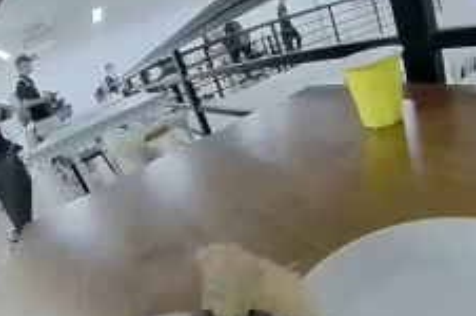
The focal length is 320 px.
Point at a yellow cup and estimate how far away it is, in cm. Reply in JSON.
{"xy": [373, 74], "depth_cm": 30.8}
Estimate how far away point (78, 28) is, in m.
3.960
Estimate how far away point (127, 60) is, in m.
4.399
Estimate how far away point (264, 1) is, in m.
0.783
